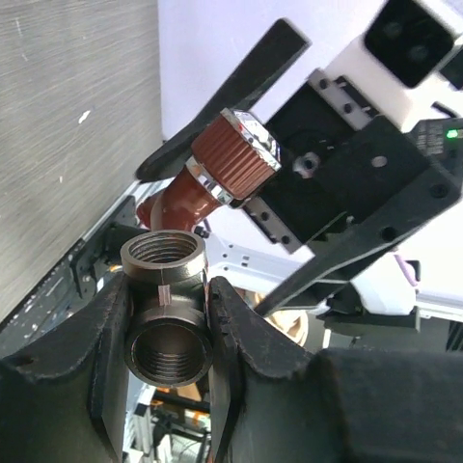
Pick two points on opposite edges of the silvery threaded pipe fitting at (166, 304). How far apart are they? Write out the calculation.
True size: about 4.8 cm
Opposite edges: (163, 230), (170, 386)
Apparent size = sqrt((170 - 163)^2 + (386 - 230)^2) = 156 px
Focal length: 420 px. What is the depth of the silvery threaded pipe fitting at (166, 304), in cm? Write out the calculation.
Distance = focal length * true size / apparent size = 420 * 4.8 / 156 = 12.9 cm
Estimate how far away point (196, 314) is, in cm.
11.6
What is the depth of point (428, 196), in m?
0.205
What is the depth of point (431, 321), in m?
0.989
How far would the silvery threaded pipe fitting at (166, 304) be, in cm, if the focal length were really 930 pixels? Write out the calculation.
Distance = focal length * true size / apparent size = 930 * 4.8 / 156 = 28.6 cm
